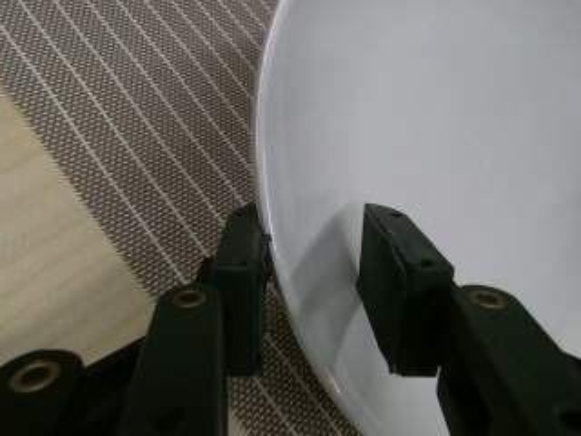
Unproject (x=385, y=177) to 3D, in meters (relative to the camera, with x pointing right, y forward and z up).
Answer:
(0.028, 0.118, 0.012)

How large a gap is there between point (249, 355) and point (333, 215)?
40 mm

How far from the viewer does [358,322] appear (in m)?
0.10

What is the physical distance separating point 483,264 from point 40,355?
0.13 m

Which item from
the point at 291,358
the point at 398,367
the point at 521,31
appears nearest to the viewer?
the point at 398,367

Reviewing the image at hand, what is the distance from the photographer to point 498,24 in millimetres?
157

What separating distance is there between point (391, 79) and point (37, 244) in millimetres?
126

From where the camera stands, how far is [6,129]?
13.8 centimetres

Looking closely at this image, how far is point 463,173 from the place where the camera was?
141 millimetres

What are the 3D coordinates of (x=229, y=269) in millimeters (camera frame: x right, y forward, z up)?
(-11, 74, -10)

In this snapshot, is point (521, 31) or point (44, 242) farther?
point (521, 31)

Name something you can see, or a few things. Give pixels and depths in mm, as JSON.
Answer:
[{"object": "plate", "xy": [463, 118], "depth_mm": 144}]

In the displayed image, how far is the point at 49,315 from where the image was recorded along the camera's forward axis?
0.12m

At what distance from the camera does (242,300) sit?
0.247 ft

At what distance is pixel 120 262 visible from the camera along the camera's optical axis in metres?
0.13

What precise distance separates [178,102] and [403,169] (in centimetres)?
10.2

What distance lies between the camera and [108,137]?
15.1 centimetres

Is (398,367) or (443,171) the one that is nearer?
(398,367)
